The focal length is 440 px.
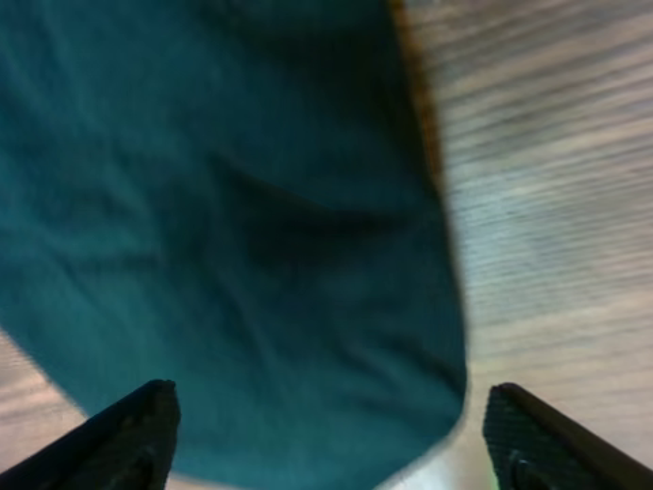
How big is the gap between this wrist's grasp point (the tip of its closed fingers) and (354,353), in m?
0.07

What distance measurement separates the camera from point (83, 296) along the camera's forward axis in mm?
167

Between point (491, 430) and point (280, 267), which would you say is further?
point (280, 267)

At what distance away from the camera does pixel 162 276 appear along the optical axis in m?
0.15

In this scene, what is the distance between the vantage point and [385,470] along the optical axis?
202mm

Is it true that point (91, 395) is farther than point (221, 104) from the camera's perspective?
Yes

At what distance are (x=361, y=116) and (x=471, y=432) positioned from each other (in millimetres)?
153

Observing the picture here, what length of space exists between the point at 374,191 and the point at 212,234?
0.177 feet

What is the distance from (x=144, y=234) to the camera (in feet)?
0.47

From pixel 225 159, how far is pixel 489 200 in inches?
2.95

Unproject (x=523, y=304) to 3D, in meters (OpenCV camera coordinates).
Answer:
(0.065, 0.020, 0.145)

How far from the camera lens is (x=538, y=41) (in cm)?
9.7

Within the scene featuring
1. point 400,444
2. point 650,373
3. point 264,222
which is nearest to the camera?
point 264,222

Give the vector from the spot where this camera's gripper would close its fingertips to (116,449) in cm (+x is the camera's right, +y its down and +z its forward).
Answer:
(-3.4, -0.2, -2.5)

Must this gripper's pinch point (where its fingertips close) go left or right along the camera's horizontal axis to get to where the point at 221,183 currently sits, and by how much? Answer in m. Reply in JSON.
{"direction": "left", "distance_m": 0.031}

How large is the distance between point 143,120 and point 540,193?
110 mm

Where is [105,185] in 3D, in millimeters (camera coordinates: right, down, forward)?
(-68, -18, 135)

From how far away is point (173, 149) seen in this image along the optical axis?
0.408 feet

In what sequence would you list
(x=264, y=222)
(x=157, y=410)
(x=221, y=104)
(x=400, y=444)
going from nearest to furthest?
(x=157, y=410) < (x=221, y=104) < (x=264, y=222) < (x=400, y=444)

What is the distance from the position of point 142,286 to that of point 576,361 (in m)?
0.16

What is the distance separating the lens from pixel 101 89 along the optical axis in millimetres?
116

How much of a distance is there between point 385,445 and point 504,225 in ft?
0.38

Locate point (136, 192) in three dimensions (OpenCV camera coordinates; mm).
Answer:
(-58, -16, 135)

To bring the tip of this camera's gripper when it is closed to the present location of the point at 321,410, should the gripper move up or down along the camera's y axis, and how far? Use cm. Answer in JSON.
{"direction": "down", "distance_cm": 3.4}

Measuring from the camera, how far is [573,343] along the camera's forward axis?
6.03 inches

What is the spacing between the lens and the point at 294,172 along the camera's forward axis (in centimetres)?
12.2

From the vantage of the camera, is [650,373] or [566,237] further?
[650,373]
